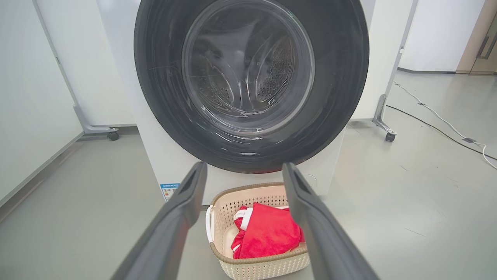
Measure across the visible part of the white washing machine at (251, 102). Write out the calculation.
Real size: about 50.4 cm
Opposite edges: (130, 102), (357, 102)
Size in pixels = 357 - 130 = 227 px
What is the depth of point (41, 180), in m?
0.794
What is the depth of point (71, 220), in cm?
62.0
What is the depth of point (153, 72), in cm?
40.1
